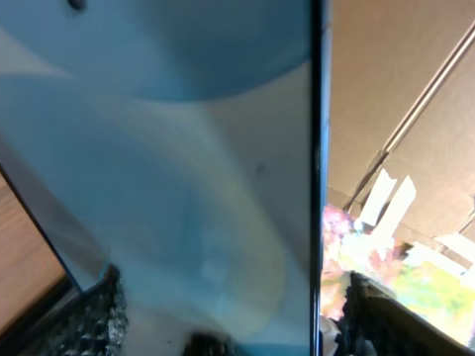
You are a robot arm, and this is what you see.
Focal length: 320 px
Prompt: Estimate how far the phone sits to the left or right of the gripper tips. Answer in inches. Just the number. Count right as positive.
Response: -0.6

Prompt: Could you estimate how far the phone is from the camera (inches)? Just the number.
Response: 2.0

